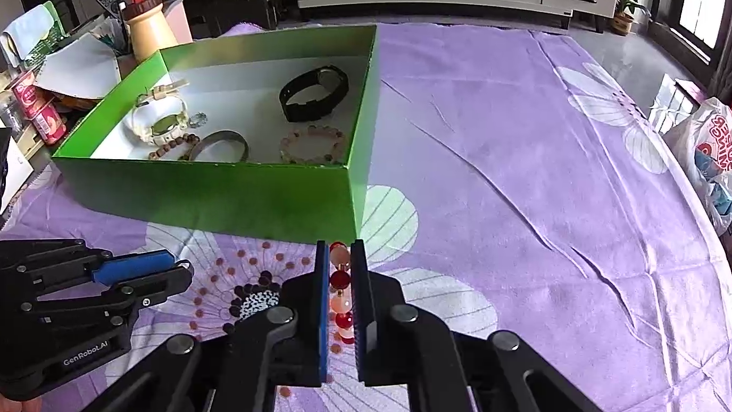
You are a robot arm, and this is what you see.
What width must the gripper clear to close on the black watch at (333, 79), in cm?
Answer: The black watch at (333, 79): about 7.4 cm.
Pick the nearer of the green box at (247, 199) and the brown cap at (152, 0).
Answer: Looks like the green box.
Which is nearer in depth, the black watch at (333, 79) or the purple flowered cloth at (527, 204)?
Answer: It's the purple flowered cloth.
